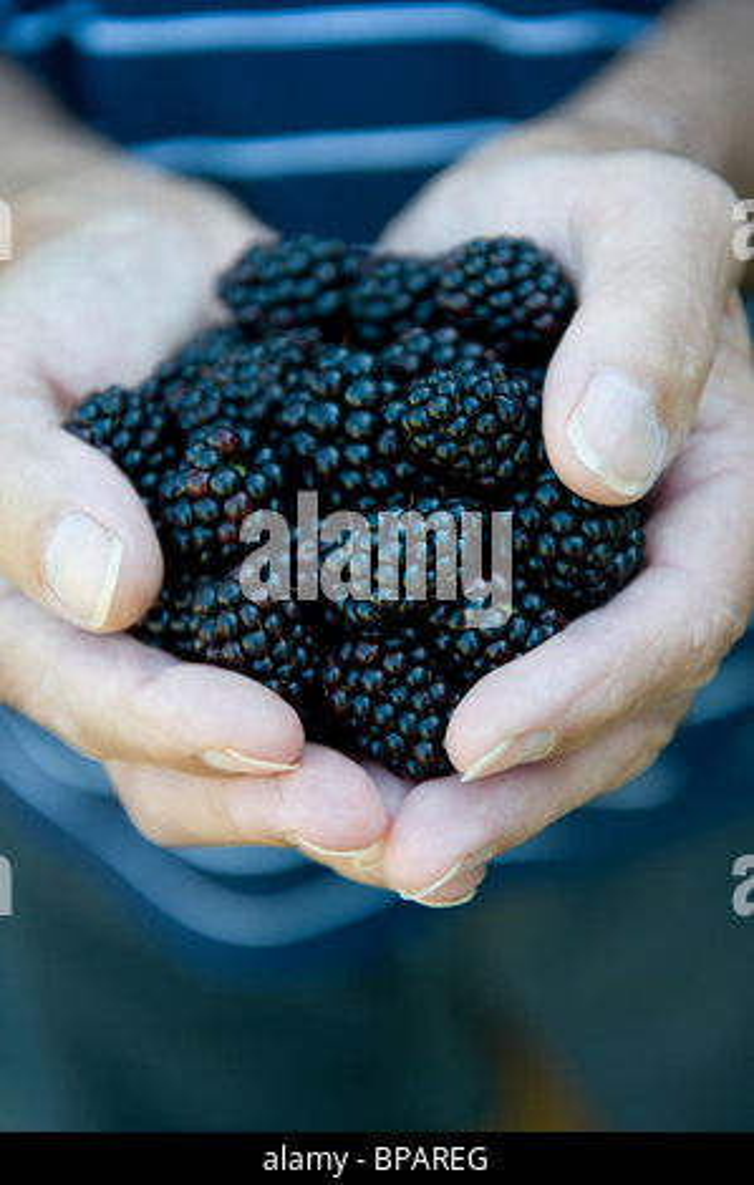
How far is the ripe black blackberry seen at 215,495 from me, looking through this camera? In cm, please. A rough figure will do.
26 cm
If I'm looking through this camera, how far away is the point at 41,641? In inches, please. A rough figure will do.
11 in
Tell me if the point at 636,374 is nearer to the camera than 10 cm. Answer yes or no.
no
